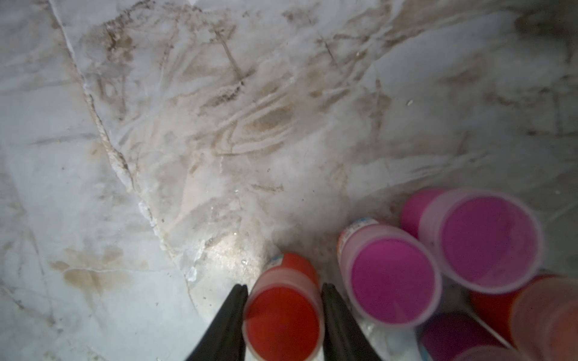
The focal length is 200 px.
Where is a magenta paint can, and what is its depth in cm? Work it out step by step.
Pixel: (478, 229)
Opposite edges: (456, 281), (486, 189)
Size in the image = √((486 − 456)² + (281 − 189)²) = 97 px
Physical size ≈ 3.2 cm
Distance from the camera = focal length × physical size ÷ size in the image = 200 × 3.2 ÷ 97 = 6.6 cm
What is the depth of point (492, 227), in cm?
6.9
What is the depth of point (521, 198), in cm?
9.7
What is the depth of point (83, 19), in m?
0.14
